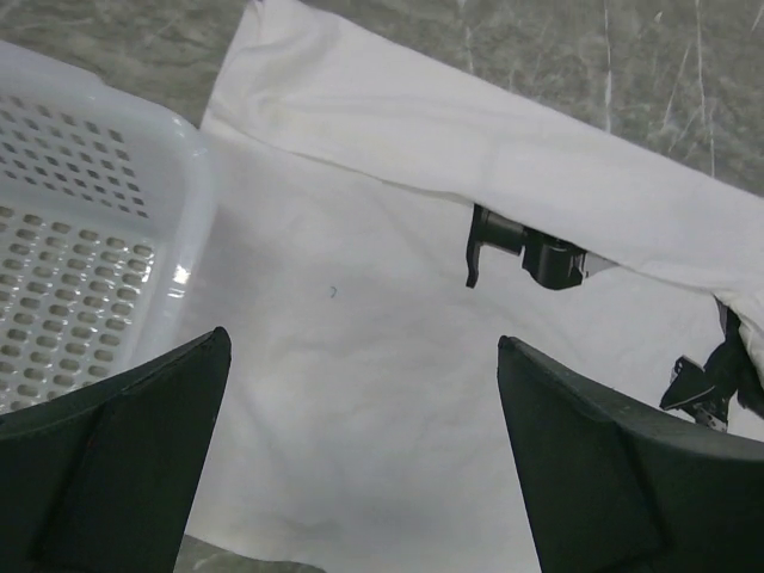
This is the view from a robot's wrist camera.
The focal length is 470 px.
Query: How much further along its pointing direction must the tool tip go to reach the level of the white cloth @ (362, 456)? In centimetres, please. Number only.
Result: 3
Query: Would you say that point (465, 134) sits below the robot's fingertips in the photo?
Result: no
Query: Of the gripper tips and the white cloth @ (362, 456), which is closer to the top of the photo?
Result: the gripper tips
